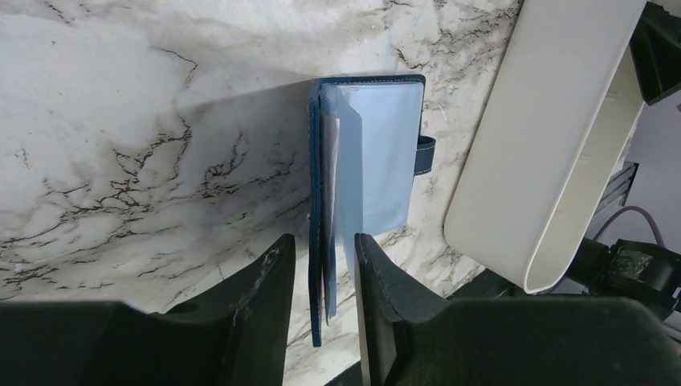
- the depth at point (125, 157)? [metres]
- 0.139 metres
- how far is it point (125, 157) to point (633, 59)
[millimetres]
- 341 millimetres
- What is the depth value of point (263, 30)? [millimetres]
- 155 millimetres
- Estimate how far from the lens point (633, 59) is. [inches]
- 10.3 inches
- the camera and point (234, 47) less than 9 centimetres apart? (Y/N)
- N
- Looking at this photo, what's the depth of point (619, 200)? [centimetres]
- 67.0 centimetres
